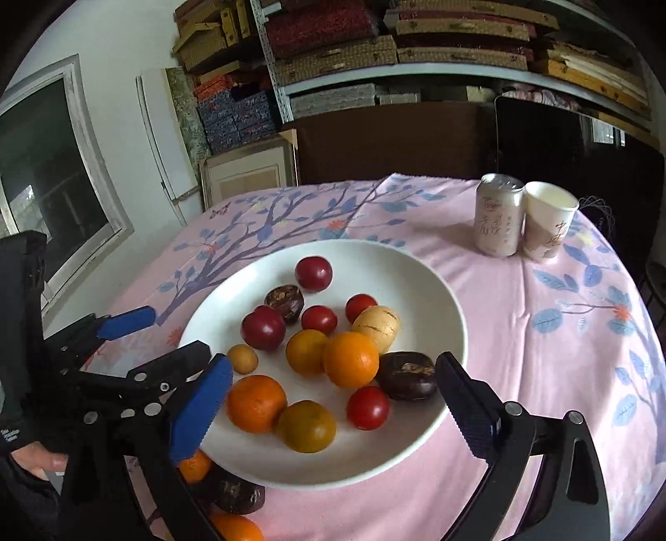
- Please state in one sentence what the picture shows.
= The picture shows a black gripper in front of a white dish of assorted fruit on a table with a pink patterned cloth.
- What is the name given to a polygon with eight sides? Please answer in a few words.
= An octagon
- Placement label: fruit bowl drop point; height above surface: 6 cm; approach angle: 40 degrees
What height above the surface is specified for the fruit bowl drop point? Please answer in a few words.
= 6 cm
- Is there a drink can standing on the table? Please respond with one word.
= Yes
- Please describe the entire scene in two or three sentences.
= A round white dish holding assorted fruit, including orange, red and dark brown items, rests on a table covered with a pink cloth patterned with blue branches and leaves. A can and a paper cup stand towards the back of the table, and more fruit lies beside the dish near a black gripper with blue pads. Behind the table, shelves hold stacks of patterned boxes, and a window is visible on the left.
- Work out how far the white plate at (x=452, y=316) is from the camera's viewpoint. Give it in inches. Number only.
= 7.5
